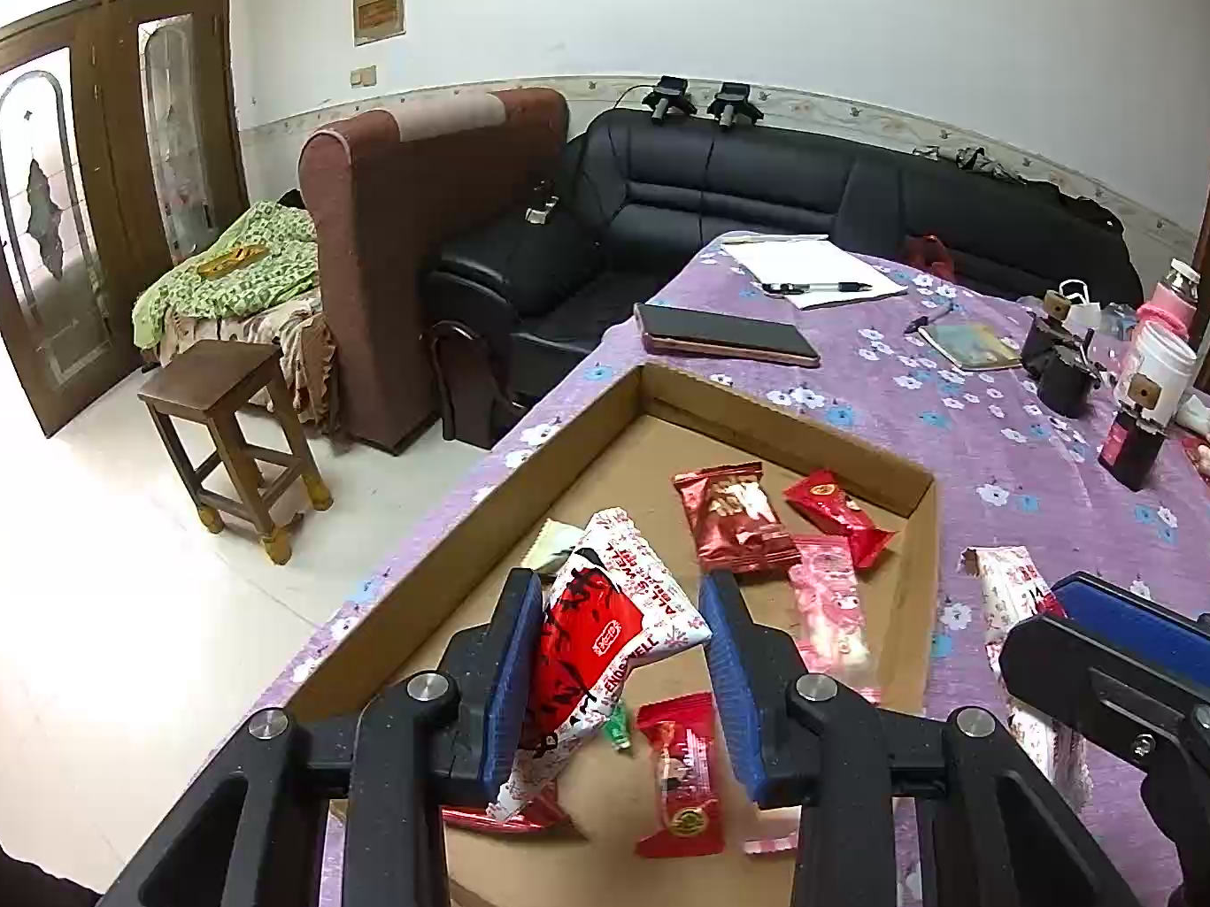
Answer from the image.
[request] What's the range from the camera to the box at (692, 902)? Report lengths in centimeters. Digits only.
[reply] 14.2
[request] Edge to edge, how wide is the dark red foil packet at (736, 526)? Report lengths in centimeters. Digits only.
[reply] 4.3
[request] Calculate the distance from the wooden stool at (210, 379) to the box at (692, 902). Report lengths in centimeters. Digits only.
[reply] 128.4
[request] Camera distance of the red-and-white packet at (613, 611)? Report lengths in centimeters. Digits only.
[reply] 10.6
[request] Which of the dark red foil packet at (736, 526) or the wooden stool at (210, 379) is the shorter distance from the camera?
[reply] dark red foil packet
